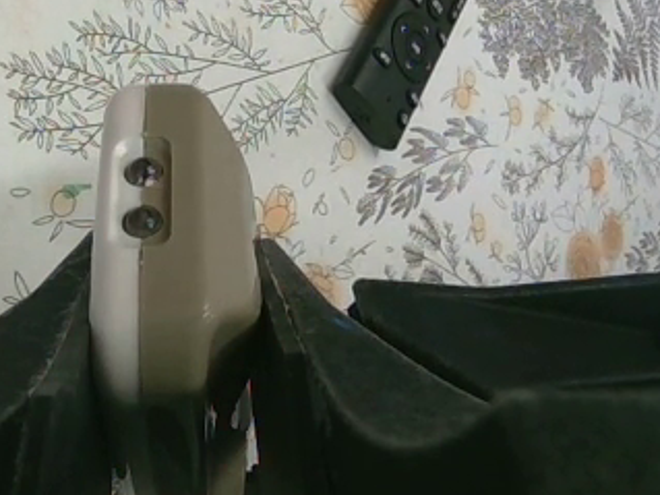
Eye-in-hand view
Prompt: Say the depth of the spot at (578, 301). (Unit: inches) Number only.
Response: 7.0

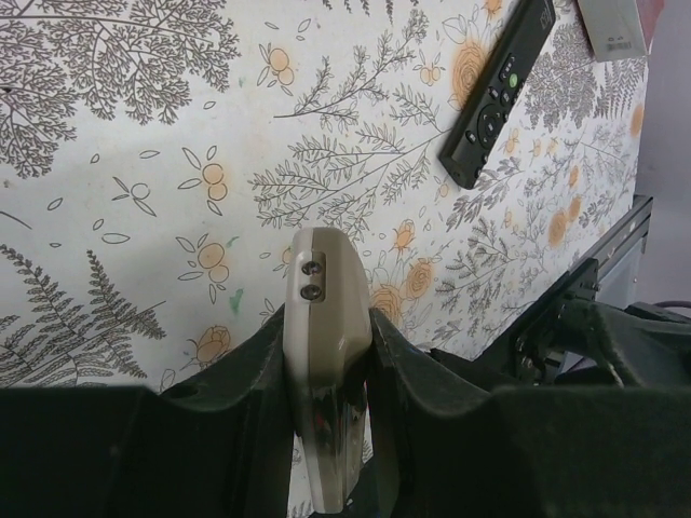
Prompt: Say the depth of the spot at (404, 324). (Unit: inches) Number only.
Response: 11.8

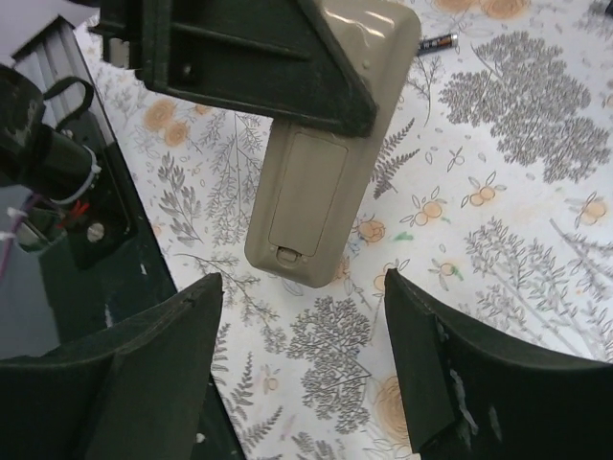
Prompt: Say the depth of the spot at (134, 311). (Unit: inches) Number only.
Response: 12.6

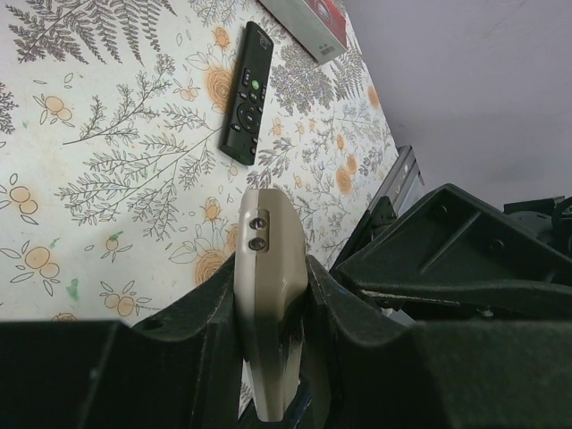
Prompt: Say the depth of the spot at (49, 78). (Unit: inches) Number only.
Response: 8.4

